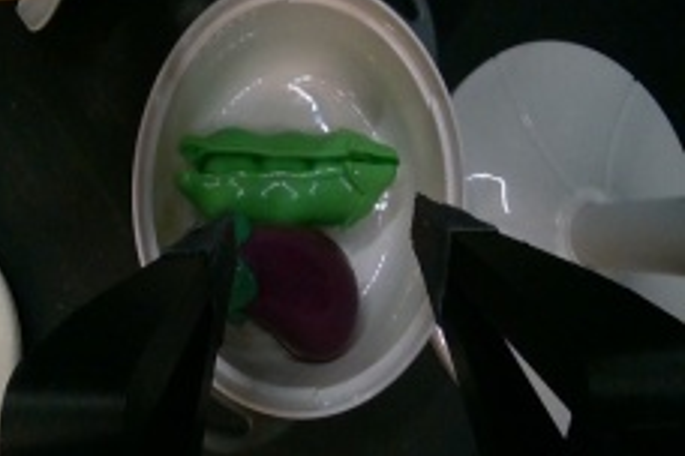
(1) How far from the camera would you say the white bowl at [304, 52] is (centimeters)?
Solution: 19.3 centimeters
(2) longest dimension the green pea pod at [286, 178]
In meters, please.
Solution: 0.080 meters
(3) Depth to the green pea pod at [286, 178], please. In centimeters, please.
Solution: 17.3 centimeters
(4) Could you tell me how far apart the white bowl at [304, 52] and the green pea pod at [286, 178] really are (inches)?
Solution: 1.7 inches
